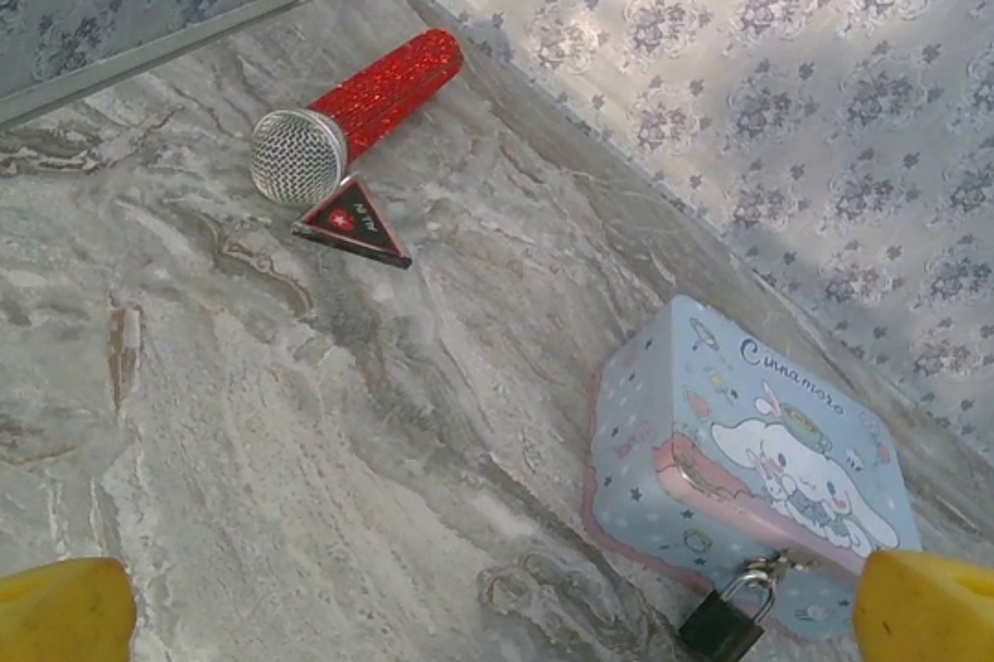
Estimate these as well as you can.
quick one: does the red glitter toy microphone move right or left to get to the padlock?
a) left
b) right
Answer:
b
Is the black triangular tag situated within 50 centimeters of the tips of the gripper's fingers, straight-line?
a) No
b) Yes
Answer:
b
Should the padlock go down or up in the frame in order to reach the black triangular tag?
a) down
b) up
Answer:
b
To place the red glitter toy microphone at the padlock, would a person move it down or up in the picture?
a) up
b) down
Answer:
b
